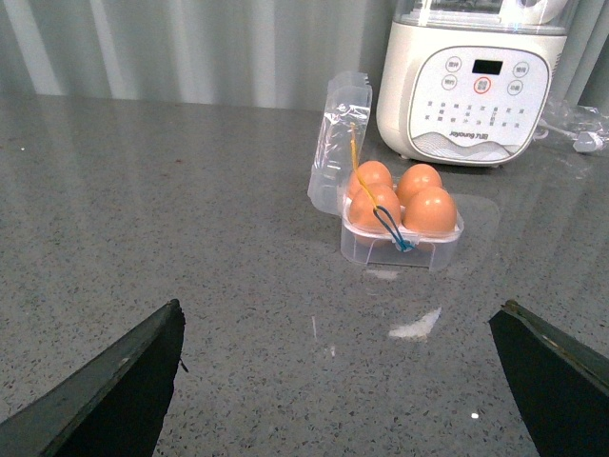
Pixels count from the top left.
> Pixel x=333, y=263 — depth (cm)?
31.8 centimetres.
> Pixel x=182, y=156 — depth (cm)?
50.5 centimetres.
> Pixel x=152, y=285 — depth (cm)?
28.6 centimetres.
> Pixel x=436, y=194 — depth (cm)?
30.3 centimetres.
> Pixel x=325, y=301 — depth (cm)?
27.9 centimetres.
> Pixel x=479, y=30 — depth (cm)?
40.8 centimetres.
